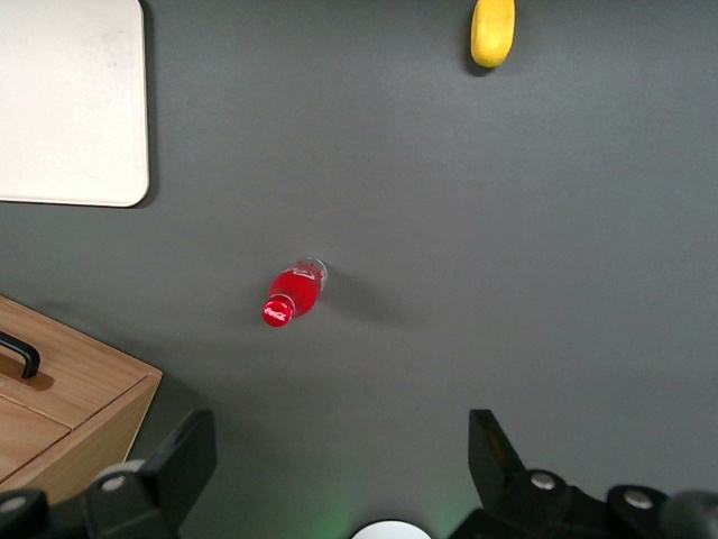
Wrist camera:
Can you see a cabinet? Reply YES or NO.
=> YES.
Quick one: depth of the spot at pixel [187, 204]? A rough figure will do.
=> Approximately 58 centimeters.
